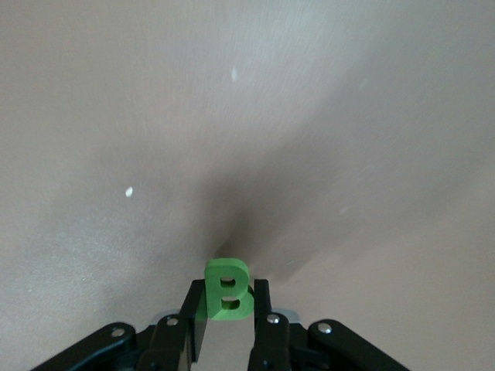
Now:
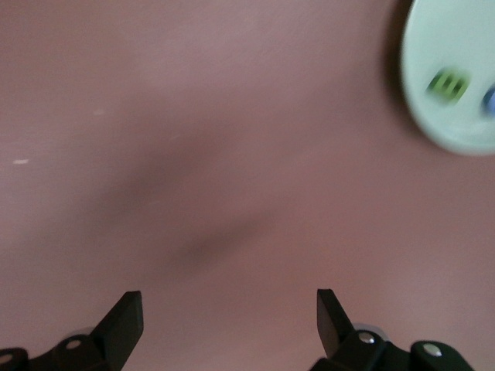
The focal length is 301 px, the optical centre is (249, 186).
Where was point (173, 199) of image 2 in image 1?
[376, 197]
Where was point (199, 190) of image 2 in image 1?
[415, 172]
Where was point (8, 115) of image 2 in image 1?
[105, 122]
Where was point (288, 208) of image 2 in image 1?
out of view
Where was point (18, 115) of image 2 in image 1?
[118, 118]
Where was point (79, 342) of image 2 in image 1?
on the gripper
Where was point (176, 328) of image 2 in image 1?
out of view
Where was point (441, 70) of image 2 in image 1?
out of view
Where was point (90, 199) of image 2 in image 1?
[244, 230]
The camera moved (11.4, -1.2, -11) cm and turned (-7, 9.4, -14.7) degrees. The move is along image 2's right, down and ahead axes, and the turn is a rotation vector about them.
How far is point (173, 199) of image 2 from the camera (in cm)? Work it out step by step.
Match in image 1: (376, 197)
Lens distortion: small
With the camera's turn undone = (376, 197) rotated by (7, -9.4, 14.7) degrees = (319, 185)
Disparity in x = 319 - 173 = 146 px
Pixels from centre = 319 - 249 = 70 px
Depth = (focal length * move right - pixels from centre * move ahead) / disparity = (301 * 11.4 - 70 * (-11)) / 146 = (3431.4 - (-770)) / 146 = 4201.4 / 146 = 28.8 cm
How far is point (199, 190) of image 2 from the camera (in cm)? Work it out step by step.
Match in image 1: (415, 172)
Lens distortion: small
With the camera's turn undone = (415, 172) rotated by (7, -9.4, 14.7) degrees = (359, 171)
Disparity in x = 359 - 199 = 160 px
Pixels from centre = 359 - 249 = 110 px
Depth = (focal length * move right - pixels from centre * move ahead) / disparity = (301 * 11.4 - 110 * (-11)) / 160 = (3431.4 - (-1210)) / 160 = 4641.4 / 160 = 29.0 cm
